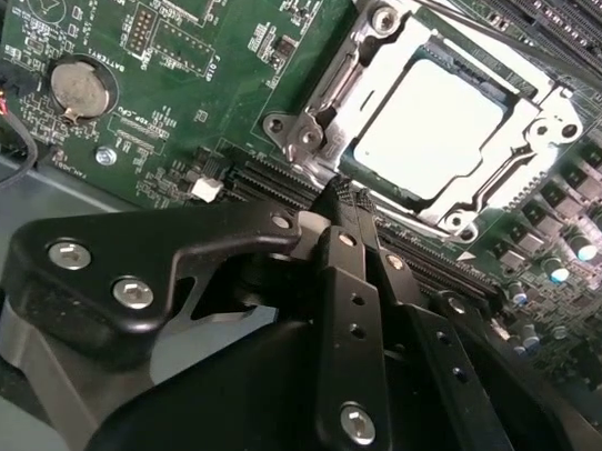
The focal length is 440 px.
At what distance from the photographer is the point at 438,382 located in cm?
7.8

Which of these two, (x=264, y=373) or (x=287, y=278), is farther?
(x=287, y=278)

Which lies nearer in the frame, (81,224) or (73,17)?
(81,224)

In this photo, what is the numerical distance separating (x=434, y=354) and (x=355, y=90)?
9.8 centimetres

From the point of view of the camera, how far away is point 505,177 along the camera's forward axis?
0.168m

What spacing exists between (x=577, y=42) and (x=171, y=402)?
0.528 ft

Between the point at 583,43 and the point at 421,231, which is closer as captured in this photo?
the point at 583,43

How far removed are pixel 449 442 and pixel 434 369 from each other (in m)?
0.015

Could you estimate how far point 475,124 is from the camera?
6.09 inches

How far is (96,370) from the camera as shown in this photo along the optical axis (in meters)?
0.067

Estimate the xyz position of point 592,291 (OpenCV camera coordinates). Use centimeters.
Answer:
(13.9, 3.2, 20.4)

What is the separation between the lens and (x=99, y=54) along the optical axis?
15.6 centimetres

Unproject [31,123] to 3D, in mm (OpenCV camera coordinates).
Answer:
(-104, -39, 172)

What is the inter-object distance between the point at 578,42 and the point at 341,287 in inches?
4.80

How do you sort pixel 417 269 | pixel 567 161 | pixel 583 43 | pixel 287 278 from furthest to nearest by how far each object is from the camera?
pixel 417 269, pixel 567 161, pixel 583 43, pixel 287 278

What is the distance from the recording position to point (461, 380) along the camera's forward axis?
8.2 cm

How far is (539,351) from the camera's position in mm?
229

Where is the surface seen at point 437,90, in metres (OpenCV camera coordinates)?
(0.046, -0.045, 0.147)

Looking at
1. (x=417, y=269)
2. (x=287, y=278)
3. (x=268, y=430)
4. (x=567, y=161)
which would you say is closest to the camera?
(x=268, y=430)

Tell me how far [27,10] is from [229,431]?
0.156 metres

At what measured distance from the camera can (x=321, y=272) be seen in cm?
10.0

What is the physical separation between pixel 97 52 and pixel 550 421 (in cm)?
17.1

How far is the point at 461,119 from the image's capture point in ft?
0.503
